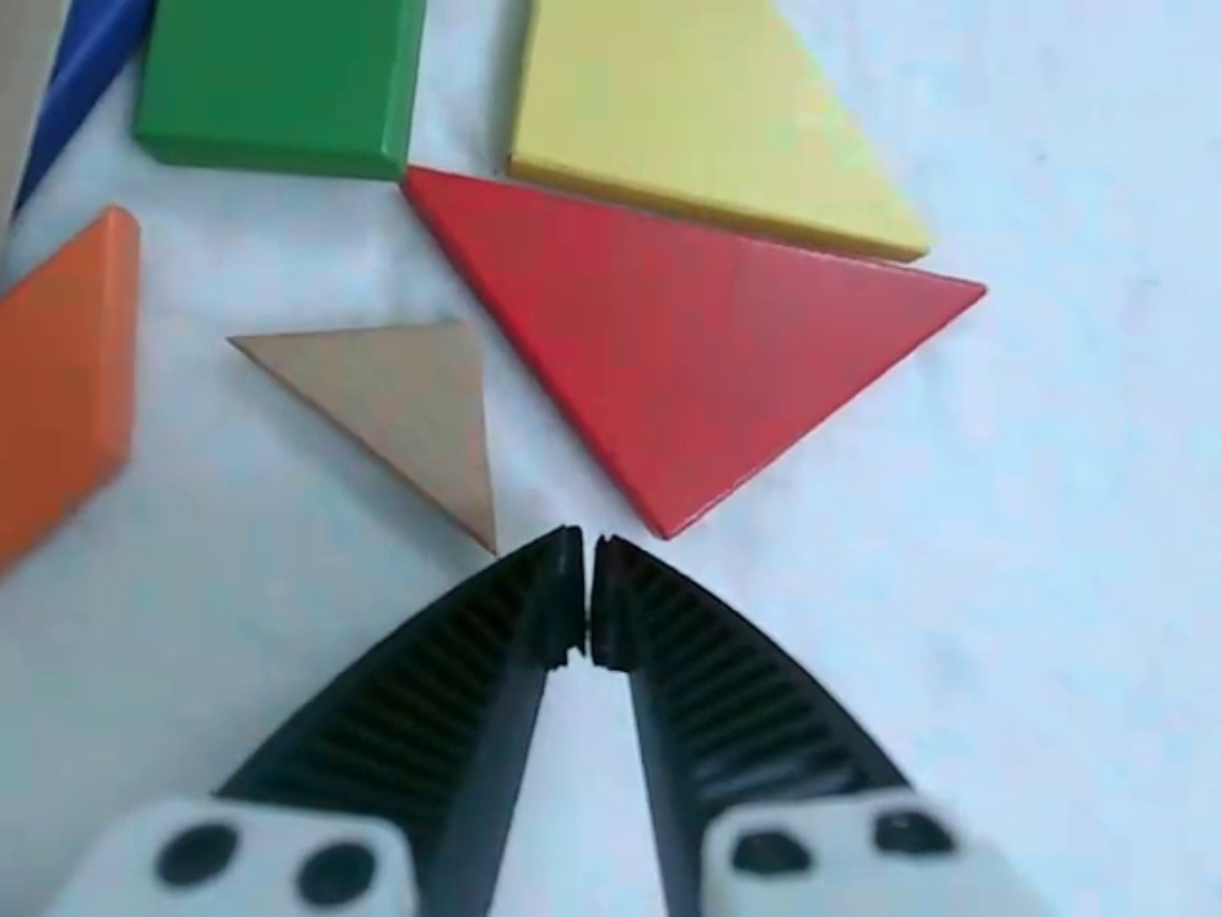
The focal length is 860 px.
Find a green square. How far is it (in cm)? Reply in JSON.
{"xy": [287, 86], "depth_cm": 12.6}
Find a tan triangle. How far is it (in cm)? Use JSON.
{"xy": [390, 402], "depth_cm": 13.1}
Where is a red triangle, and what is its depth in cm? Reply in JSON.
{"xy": [678, 335], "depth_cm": 13.9}
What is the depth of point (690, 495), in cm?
13.7
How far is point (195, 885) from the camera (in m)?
0.071
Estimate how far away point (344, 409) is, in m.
0.130
